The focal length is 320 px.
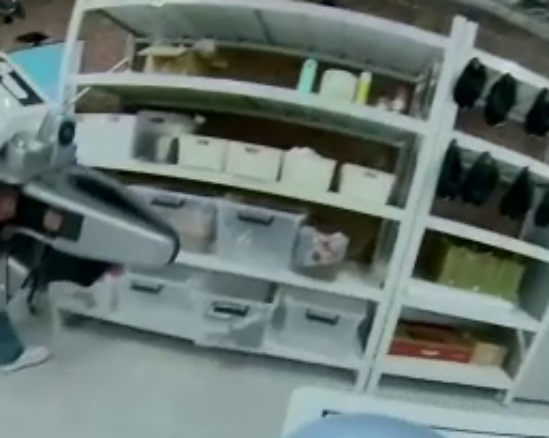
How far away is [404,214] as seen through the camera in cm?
153.3

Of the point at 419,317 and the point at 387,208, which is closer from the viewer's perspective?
the point at 387,208

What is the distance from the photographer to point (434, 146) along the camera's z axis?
1.48 metres

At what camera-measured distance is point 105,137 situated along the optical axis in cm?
175.7

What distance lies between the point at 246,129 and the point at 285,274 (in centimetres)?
113.0

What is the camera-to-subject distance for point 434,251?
1.97 m

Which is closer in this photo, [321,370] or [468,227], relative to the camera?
[468,227]

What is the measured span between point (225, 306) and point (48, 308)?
1.54 m

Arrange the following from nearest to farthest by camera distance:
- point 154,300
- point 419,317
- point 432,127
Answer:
point 432,127 < point 154,300 < point 419,317

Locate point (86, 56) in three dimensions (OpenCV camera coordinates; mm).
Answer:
(-1522, -1346, 2549)

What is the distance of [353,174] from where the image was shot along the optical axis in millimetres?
1602

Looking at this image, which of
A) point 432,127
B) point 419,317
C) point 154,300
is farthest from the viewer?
point 419,317

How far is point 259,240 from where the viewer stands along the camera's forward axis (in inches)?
66.49

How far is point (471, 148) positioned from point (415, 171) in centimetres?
31.2

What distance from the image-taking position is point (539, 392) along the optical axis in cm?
153.3

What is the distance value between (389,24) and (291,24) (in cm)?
52.4

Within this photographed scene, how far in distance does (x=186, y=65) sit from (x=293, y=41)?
696 millimetres

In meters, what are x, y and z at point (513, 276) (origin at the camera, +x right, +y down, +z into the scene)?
(1.497, 0.296, 1.686)

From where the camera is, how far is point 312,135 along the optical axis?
2244mm

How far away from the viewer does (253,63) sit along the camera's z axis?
2.31 metres

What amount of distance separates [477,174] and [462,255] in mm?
582

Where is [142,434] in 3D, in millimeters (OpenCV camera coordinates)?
(-621, 881, 1200)

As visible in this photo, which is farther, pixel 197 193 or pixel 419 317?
pixel 419 317
